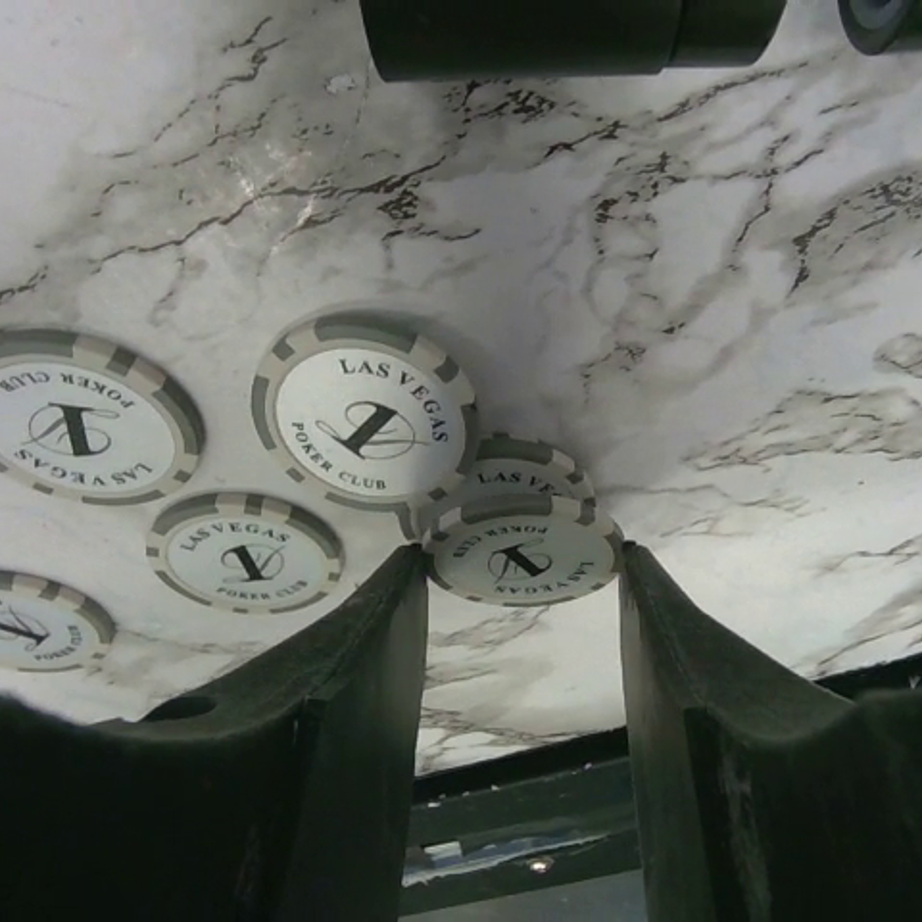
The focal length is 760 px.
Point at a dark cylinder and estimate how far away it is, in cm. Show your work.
Location: (423, 39)
Opposite edges: (369, 40), (769, 40)
Apparent size = 769 − 369 = 400 px
Real size ≈ 3.9 cm
Distance = focal length × real size ÷ apparent size = 760 × 3.9 ÷ 400 = 7.4 cm
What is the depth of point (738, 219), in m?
0.116
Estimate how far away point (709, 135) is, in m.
0.106
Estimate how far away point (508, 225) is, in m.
0.114
